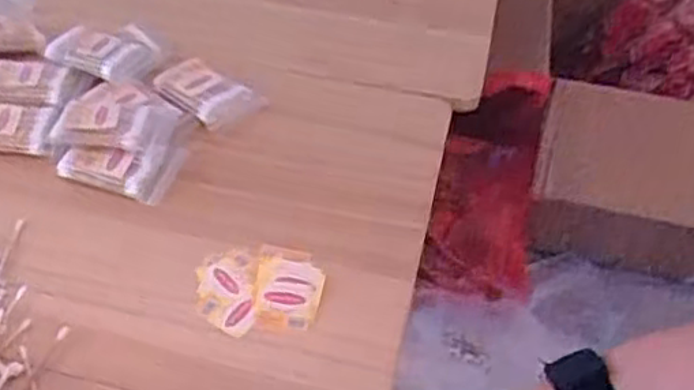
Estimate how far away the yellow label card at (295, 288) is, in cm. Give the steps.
Opposite edges: (290, 254), (290, 318)
True size ~ 4.6 cm
Apparent size = 318 - 254 = 64 px
Focal length ~ 820 px
Depth = focal length * true size / apparent size = 820 * 4.6 / 64 = 58.9 cm
